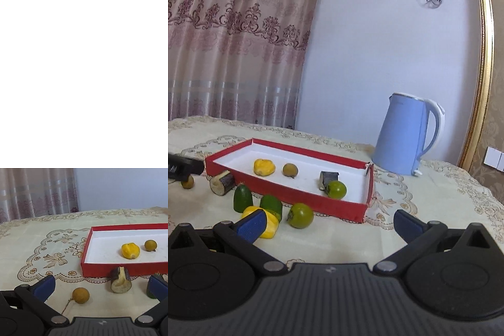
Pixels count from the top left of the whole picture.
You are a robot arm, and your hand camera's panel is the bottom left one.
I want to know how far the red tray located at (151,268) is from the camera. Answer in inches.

Roughly 10.4in from the viewpoint.

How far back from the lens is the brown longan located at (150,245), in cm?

The camera is 34.1cm from the brown longan located at (150,245).

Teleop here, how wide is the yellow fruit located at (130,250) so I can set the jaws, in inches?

About 1.7in.

